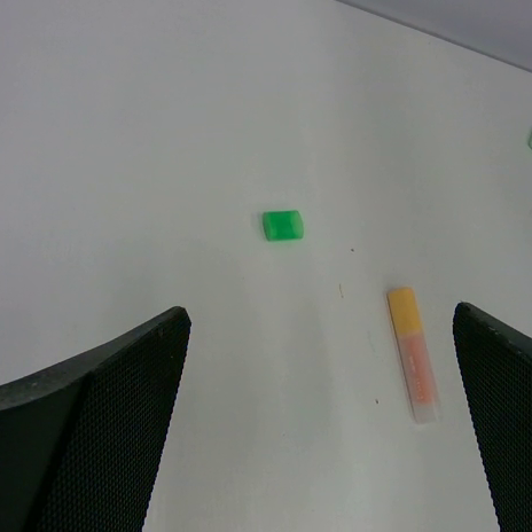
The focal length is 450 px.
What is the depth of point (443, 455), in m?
0.377
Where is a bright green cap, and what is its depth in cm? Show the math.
Pixel: (282, 225)
Endpoints: (264, 226), (302, 224)
Apparent span = sqrt((302 - 264)^2 + (226 - 224)^2) = 38 px
Physical span: about 3.4 cm
Depth = focal length * physical span / apparent span = 450 * 3.4 / 38 = 40.3 cm
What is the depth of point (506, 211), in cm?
55.0
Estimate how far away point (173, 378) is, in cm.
13.4
